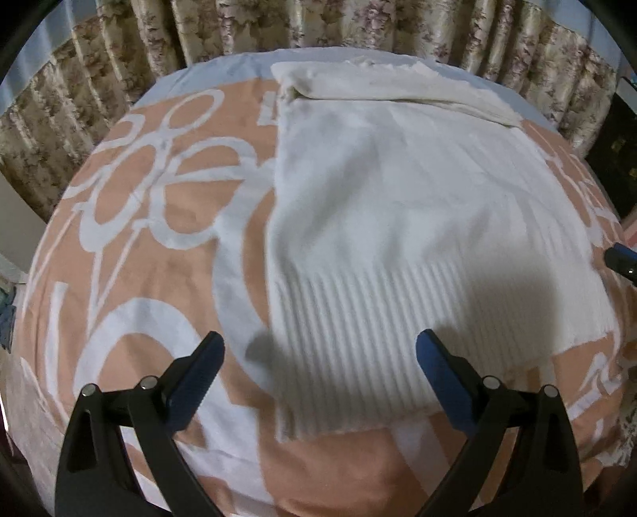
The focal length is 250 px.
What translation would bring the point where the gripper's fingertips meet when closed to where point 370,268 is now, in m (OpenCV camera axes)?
(0.032, -0.030, 0.017)

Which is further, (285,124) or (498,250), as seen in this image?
(285,124)

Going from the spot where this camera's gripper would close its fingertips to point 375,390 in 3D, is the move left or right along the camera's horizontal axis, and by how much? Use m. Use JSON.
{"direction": "right", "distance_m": 0.030}

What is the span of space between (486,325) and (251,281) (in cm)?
15.4

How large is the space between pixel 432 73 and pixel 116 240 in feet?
1.88

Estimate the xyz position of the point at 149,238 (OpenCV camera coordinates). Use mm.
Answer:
(-140, -19, 167)

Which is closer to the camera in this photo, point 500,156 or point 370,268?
point 370,268

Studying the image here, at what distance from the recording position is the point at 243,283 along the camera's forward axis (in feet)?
0.48

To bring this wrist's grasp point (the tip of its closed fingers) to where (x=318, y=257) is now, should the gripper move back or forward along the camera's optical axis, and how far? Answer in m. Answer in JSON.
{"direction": "forward", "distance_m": 0.020}

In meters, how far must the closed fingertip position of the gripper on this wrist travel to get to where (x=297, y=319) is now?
0.01

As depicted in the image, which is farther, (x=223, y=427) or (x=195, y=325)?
(x=195, y=325)

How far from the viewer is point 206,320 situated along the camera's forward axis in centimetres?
13.4

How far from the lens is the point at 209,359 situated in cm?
9.2

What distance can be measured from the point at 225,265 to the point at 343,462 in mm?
139

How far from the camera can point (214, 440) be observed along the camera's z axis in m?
0.10

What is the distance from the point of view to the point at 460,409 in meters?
0.06

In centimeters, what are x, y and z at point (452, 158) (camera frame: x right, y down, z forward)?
(13.5, -10.4, 20.5)

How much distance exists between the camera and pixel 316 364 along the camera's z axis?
0.12m

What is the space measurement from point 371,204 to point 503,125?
1.092 ft

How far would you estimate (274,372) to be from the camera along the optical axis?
0.392 ft

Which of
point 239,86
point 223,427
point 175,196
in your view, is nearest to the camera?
point 223,427

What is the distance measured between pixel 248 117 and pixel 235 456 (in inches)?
12.74

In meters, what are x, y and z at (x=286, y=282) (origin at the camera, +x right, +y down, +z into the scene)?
(-0.018, 0.012, 0.140)

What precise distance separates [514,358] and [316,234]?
16.2cm

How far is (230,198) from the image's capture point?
18.2 cm

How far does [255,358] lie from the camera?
0.12 m

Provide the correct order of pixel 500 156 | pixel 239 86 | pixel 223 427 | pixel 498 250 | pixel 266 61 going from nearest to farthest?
pixel 223 427 < pixel 498 250 < pixel 500 156 < pixel 239 86 < pixel 266 61
